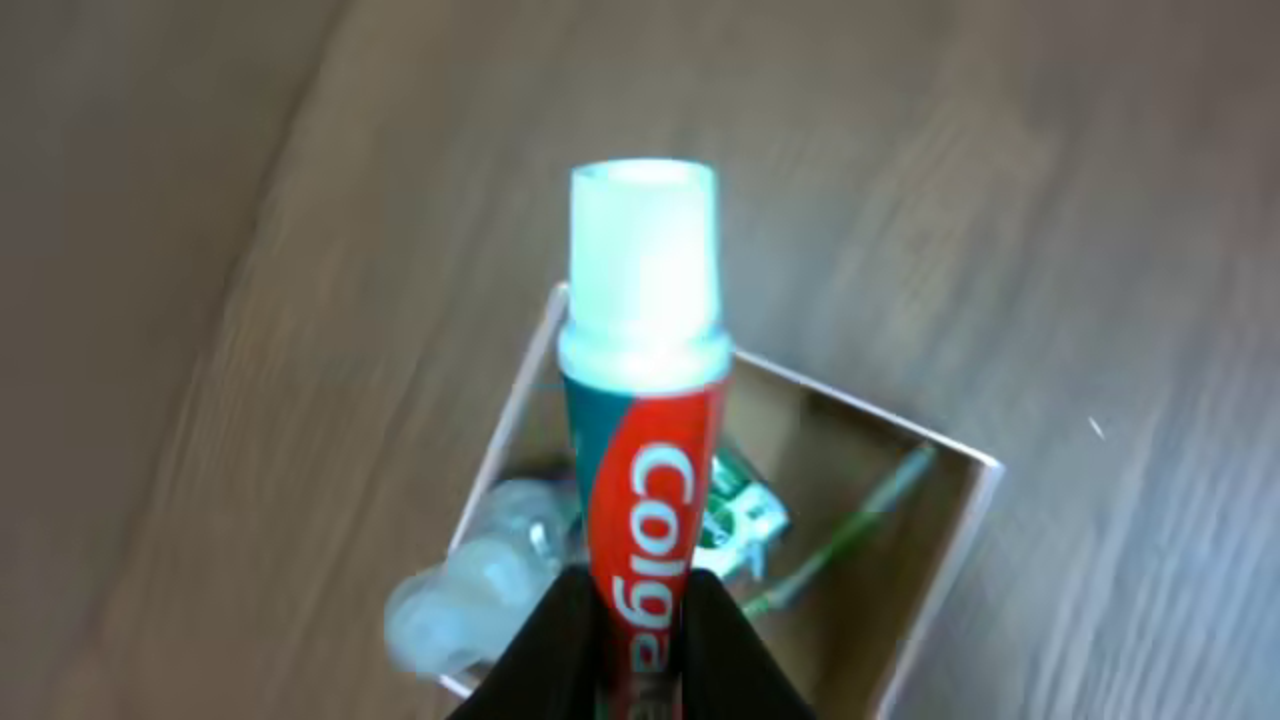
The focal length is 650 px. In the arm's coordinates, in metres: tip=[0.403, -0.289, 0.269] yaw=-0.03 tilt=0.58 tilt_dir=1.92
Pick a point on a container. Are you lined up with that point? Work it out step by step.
Container: at (957, 525)
Spot straight below the gripper: (637, 591)
Error right in the picture ~ 0.102 m
Error up in the picture ~ -0.030 m, ignoring height (the point only appears above the landing spot because of the viewpoint)
Picture right, in the arm's axes = (cos(yaw), sin(yaw)) = (cos(-0.03), sin(-0.03)) = (1.000, -0.030)
Picture up, in the arm's axes = (-sin(yaw), cos(yaw)) = (0.030, 1.000)
Move = error right * picture right + error up * picture up = 0.102 * (1.000, -0.030) + (-0.030) * (0.030, 1.000) = (0.101, -0.033) m
Target = tip + move = (0.403, -0.289) + (0.101, -0.033) = (0.504, -0.322) m
Distance to move = sqrt(0.101**2 + (-0.033)**2) = 0.106 m
Lined up (within 0.02 m)? 0.106 >= 0.02, so no
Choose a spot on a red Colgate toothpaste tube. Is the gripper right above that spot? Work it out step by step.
Red Colgate toothpaste tube: at (645, 441)
Spot straight below the gripper: (637, 591)
Error right in the picture ~ 0.007 m
Error up in the picture ~ 0.023 m
Picture right, in the arm's axes = (cos(yaw), sin(yaw)) = (cos(-0.03), sin(-0.03)) = (1.000, -0.030)
Picture up, in the arm's axes = (-sin(yaw), cos(yaw)) = (0.030, 1.000)
Move = error right * picture right + error up * picture up = 0.007 * (1.000, -0.030) + 0.023 * (0.030, 1.000) = (0.008, 0.023) m
Target = tip + move = (0.403, -0.289) + (0.008, 0.023) = (0.411, -0.266) m
Distance to move = sqrt(0.008**2 + 0.023**2) = 0.024 m
Lined up (within 0.02 m)? 0.024 >= 0.02, so no
